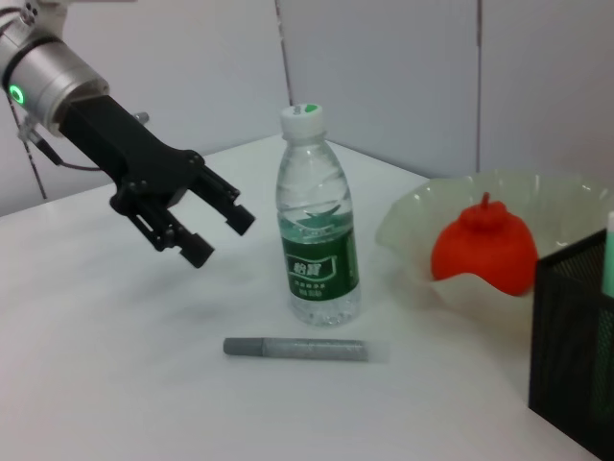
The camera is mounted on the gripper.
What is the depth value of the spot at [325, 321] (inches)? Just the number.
18.6
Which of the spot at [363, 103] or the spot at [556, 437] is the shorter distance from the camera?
spot at [556, 437]
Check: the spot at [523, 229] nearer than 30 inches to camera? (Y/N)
Y
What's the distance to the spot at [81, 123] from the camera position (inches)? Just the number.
17.2
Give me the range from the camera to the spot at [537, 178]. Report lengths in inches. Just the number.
22.0
